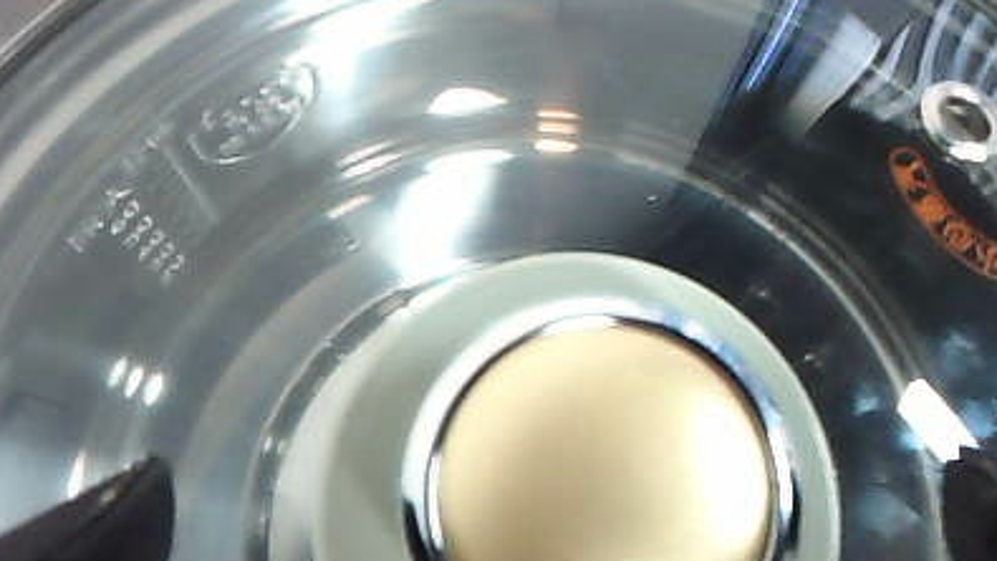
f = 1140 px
To touch the knob at pixel [594, 511], the robot must shift its gripper 0.4 cm right, 0.1 cm down and 0.3 cm back.
From the hand's current position, the lid at pixel [243, 231] is to the left.
Along where the gripper points, the separation between its tips and the lid at pixel [243, 231] is 10.0 cm.
